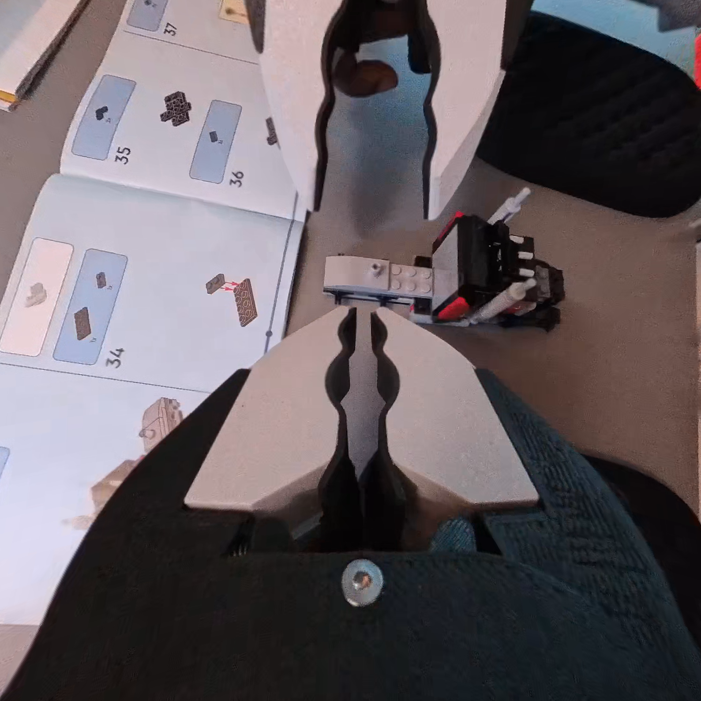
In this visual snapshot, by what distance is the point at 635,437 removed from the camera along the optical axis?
197mm

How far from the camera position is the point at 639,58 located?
0.761 ft

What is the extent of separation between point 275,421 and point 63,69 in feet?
0.830

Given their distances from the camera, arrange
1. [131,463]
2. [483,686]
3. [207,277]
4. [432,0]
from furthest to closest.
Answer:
[207,277]
[131,463]
[432,0]
[483,686]

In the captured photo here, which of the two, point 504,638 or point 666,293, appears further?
point 666,293

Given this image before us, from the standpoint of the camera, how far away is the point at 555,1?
10.26 inches

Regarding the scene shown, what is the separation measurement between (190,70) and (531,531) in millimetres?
275

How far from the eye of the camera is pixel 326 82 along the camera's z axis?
124 millimetres

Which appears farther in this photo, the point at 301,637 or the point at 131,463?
the point at 131,463

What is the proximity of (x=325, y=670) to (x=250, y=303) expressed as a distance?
162mm

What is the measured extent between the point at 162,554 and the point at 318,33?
15.4 cm

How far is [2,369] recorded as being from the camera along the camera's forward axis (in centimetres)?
16.6

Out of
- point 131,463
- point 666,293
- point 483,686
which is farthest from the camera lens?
point 666,293

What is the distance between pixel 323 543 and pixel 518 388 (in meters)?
0.128

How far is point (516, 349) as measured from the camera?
19.9cm

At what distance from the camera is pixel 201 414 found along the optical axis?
8.4 cm

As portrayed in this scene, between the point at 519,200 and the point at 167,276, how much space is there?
16.9 cm

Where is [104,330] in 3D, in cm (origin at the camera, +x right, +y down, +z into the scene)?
(-11.7, -1.0, 17.5)

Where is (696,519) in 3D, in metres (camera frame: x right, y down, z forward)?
(0.177, 0.085, 0.176)

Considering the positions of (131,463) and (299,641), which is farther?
(131,463)

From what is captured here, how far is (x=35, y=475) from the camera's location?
0.524 feet

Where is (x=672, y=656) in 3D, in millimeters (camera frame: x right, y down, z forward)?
(41, 39, 45)

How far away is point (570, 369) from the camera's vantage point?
201mm
